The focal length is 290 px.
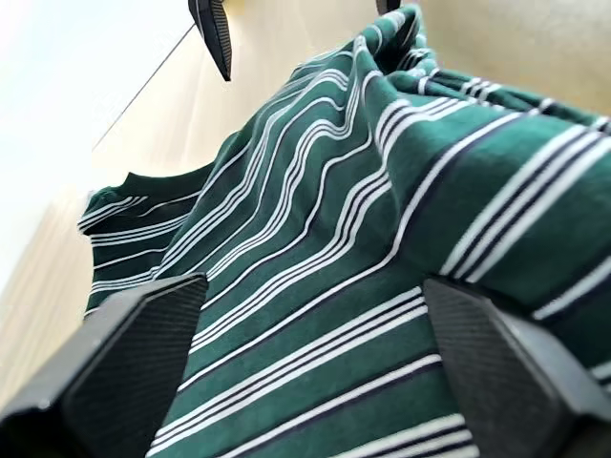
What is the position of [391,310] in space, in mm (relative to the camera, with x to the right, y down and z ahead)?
(28, 21, 100)

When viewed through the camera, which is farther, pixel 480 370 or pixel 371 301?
pixel 371 301

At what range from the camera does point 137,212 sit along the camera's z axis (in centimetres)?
23.9

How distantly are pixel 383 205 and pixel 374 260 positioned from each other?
0.02 metres

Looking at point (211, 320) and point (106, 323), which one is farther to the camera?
point (211, 320)

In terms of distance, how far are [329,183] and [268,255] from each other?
0.154 feet

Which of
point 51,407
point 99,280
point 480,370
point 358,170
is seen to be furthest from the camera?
point 99,280

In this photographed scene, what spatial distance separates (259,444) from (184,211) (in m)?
0.19

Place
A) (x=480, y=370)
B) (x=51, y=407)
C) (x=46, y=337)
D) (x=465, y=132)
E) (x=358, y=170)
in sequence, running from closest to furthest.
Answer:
1. (x=51, y=407)
2. (x=480, y=370)
3. (x=465, y=132)
4. (x=358, y=170)
5. (x=46, y=337)

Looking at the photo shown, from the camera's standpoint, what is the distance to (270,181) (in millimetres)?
160

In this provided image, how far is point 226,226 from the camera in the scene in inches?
7.14

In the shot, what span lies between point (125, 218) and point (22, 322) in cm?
26.9

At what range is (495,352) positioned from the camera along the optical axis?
0.06 metres

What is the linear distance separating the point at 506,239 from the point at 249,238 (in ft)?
0.39

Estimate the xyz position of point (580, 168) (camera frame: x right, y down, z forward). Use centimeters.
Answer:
(6.3, -1.9, 6.7)

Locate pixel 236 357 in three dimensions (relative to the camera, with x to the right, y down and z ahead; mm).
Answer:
(-33, 49, 129)

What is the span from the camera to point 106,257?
0.737 ft

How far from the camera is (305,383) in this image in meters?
0.10

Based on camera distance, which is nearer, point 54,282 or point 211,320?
point 211,320

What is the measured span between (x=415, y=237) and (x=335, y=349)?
4.9 cm

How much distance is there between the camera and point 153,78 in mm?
457

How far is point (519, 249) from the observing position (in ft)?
0.24

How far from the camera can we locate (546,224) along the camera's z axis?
70 millimetres
